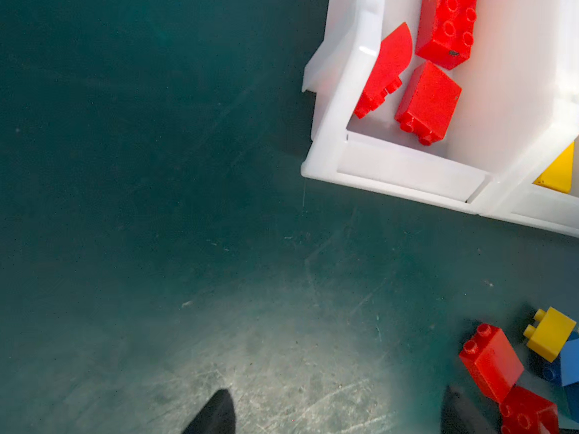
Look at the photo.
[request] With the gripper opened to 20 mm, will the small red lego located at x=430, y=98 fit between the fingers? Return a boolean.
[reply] false
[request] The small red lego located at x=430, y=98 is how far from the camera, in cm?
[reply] Relative to the camera, the small red lego located at x=430, y=98 sits at a depth of 21.4 cm.
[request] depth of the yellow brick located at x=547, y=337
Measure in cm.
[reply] From the lens, the yellow brick located at x=547, y=337 is about 25.2 cm away.
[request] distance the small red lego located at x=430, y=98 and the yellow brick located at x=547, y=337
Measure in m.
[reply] The small red lego located at x=430, y=98 and the yellow brick located at x=547, y=337 are 0.189 m apart.
